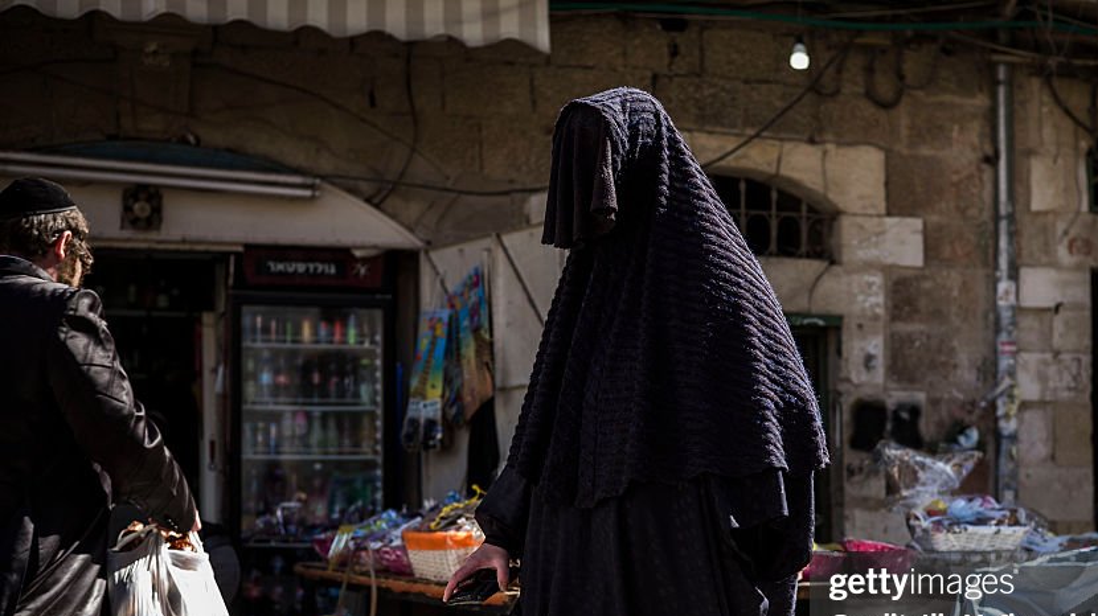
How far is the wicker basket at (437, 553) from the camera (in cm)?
537.7
